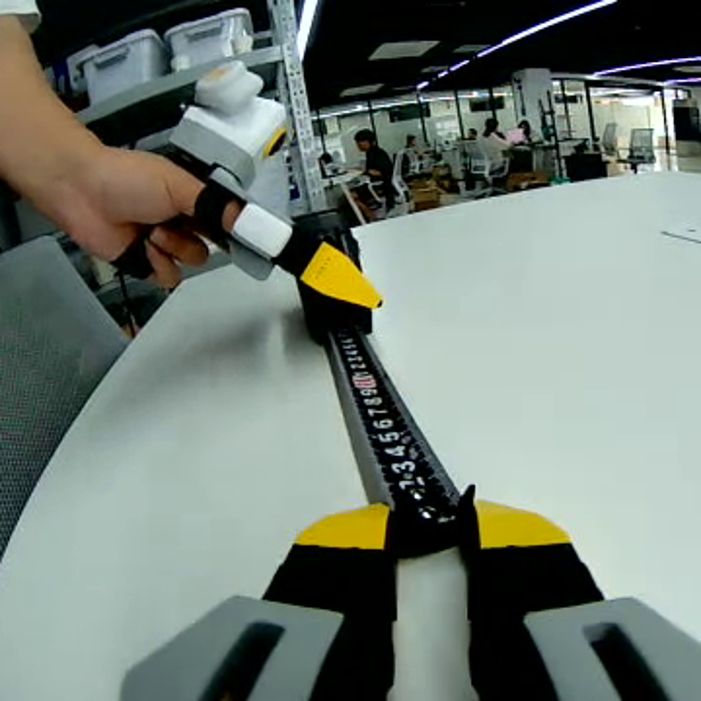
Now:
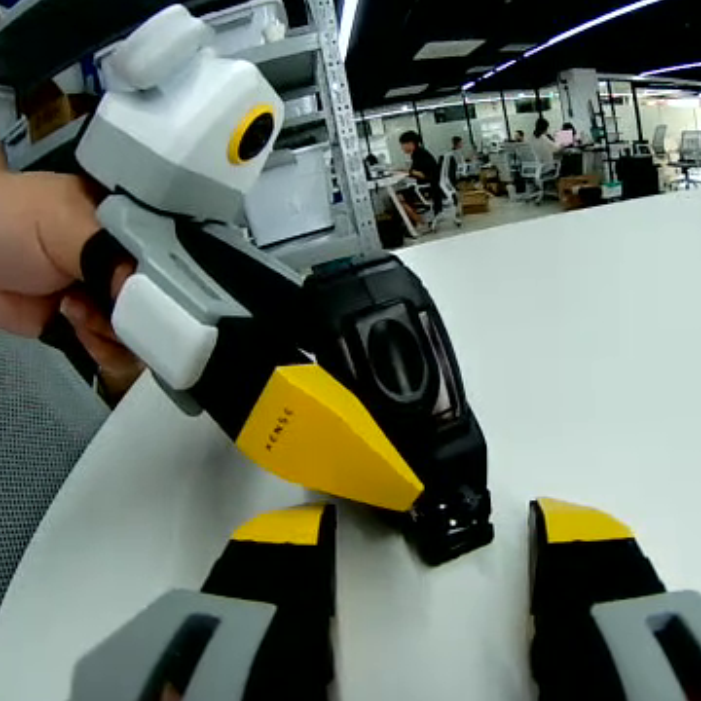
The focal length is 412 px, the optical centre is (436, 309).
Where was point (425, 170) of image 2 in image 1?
[380, 168]
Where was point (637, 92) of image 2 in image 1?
[591, 91]
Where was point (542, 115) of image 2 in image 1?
[495, 114]
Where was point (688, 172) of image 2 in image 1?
[637, 168]
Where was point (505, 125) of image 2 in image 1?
[458, 124]
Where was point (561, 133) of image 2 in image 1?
[513, 131]
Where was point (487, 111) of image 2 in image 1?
[442, 110]
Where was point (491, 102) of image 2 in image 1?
[445, 101]
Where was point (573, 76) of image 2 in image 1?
[526, 76]
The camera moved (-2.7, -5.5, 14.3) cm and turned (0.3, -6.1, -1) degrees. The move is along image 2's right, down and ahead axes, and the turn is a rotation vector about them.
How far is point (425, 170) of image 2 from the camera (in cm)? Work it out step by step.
In image 1: (380, 168)
Lens distortion: too large to triangulate
Estimated depth ≈ 447.8 cm
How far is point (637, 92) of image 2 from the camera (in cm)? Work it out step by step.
In image 1: (591, 91)
Lens distortion: too large to triangulate
Estimated depth ≈ 503.3 cm
